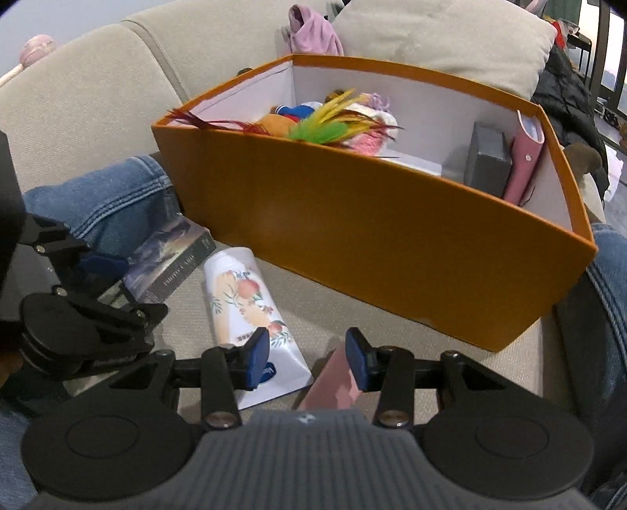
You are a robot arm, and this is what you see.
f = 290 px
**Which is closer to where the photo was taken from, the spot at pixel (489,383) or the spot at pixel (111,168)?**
The spot at pixel (489,383)

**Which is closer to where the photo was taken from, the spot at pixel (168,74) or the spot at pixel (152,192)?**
The spot at pixel (152,192)

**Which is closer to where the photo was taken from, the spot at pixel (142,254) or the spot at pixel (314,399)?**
The spot at pixel (314,399)

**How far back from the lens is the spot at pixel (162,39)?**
12.3 in

